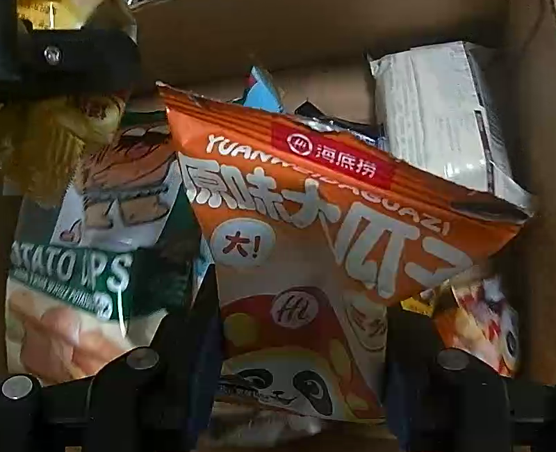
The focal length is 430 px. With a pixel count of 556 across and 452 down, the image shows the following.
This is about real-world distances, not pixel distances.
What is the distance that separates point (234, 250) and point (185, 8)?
0.427ft

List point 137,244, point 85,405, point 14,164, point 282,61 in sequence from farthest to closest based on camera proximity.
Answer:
point 282,61 → point 137,244 → point 14,164 → point 85,405

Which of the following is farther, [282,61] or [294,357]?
[282,61]

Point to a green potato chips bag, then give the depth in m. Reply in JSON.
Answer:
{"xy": [70, 293], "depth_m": 0.198}

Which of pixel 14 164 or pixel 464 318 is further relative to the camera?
pixel 464 318

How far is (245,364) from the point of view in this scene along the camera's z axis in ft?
0.37

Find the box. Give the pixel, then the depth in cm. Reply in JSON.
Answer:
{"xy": [550, 84], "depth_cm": 12.4}

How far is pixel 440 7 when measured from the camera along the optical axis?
0.16 meters

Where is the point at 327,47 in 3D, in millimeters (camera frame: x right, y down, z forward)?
(26, -95, 214)

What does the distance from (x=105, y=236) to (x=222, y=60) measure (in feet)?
0.39

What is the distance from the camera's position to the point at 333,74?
238 mm

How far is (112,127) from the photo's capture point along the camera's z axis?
12.0 cm

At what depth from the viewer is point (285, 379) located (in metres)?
0.11

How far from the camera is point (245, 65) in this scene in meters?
0.24

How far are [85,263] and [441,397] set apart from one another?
0.17 metres

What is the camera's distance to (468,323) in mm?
150

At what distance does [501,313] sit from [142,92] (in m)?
0.26

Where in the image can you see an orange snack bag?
[327, 230]

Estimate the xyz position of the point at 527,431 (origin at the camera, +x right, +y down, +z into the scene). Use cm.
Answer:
(4.7, 4.2, 6.6)

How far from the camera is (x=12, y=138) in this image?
3.75 inches

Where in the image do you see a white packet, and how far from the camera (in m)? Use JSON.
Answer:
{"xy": [445, 112], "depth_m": 0.166}
